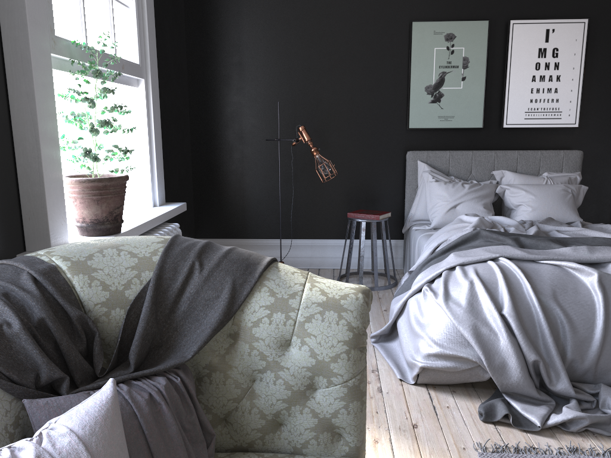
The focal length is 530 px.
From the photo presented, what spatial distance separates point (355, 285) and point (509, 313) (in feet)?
4.79

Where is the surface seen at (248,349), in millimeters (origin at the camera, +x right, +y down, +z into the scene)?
(-192, 372, 1785)

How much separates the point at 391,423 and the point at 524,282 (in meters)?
1.17

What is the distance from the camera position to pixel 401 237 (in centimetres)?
583

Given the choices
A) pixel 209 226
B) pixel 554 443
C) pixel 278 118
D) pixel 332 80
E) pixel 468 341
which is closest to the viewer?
pixel 554 443

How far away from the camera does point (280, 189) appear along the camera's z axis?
19.0 feet

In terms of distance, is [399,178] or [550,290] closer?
[550,290]

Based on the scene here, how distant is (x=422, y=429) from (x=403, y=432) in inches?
4.3

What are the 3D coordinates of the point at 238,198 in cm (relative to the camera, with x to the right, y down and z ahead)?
(-74, -46, 584)

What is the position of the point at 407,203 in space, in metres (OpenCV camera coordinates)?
(1.08, -0.38, 5.61)

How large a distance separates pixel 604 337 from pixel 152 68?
3.63 m

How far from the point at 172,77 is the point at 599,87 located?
4.30 meters

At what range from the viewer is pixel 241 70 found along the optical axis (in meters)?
5.57

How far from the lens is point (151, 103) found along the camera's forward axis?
4.14 m

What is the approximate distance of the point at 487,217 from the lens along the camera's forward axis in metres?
4.64

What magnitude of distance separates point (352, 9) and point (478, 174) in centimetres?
213

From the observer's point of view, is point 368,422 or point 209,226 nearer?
point 368,422

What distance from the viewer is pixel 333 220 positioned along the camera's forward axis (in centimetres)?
584

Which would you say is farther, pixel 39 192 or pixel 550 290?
pixel 550 290

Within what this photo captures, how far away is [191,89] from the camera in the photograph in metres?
5.63

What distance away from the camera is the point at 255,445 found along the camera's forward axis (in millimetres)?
1820

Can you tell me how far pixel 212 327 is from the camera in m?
1.71

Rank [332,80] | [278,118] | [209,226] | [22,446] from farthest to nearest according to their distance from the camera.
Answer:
[209,226]
[332,80]
[278,118]
[22,446]
